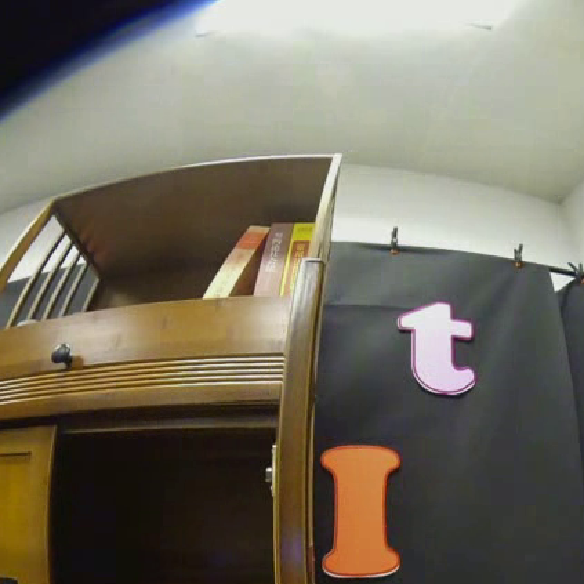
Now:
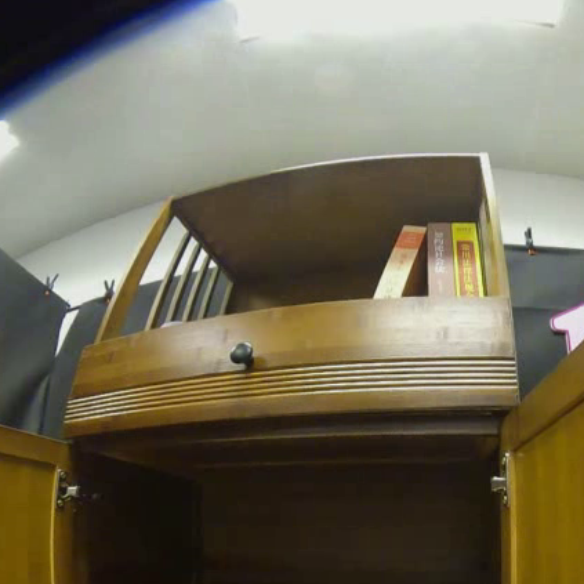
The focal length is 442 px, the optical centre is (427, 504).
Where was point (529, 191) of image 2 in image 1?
[418, 193]
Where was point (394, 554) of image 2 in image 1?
[219, 547]
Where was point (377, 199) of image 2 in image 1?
[236, 199]
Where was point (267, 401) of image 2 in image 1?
[83, 397]
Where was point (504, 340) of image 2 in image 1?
[293, 337]
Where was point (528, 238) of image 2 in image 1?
[393, 238]
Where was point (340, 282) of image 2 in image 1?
[194, 279]
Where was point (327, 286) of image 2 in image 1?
[182, 283]
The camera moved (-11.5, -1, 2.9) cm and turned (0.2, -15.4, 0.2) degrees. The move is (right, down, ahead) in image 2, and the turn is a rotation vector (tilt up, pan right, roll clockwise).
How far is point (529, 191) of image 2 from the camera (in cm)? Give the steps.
Match in image 1: (418, 193)
Lens distortion: too large to triangulate
Depth ≈ 170.7 cm
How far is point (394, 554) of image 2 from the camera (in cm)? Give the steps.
Match in image 1: (219, 547)
Lens distortion: too large to triangulate
Depth ≈ 83.3 cm
